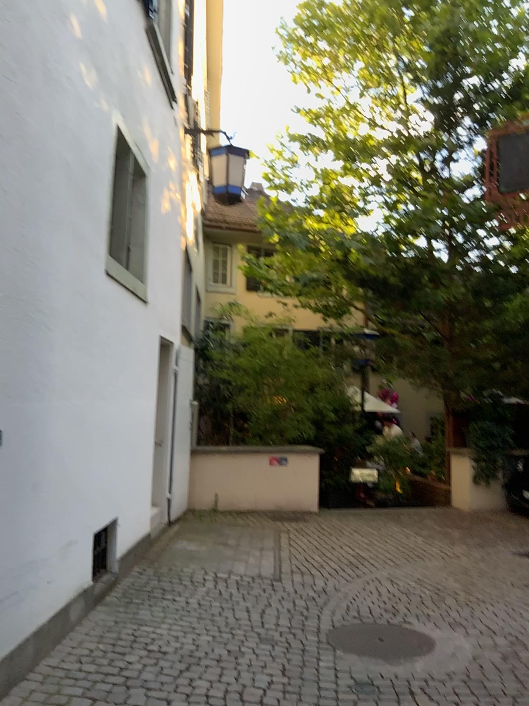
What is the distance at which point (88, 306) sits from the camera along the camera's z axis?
3.75m

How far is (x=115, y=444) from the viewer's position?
14.6 ft

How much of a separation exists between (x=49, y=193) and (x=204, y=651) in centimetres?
282

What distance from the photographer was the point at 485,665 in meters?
3.69

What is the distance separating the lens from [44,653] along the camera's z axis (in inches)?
126

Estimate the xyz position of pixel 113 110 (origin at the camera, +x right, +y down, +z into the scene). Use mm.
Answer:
(-1073, -1675, 4203)

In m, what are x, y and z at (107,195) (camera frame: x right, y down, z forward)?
(-1.10, -1.05, 4.14)

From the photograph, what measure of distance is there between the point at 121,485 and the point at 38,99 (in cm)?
286

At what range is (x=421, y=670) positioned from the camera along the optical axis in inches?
142

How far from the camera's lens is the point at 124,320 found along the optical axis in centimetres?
465

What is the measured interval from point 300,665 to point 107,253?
9.81 feet

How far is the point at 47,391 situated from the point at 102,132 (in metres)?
1.85

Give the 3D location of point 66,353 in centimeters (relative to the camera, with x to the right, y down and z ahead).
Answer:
(-113, 4, 337)

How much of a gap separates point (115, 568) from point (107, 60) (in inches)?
143

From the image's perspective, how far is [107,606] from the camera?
159 inches

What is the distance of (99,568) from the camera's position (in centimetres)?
407

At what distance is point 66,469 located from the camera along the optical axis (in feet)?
11.2
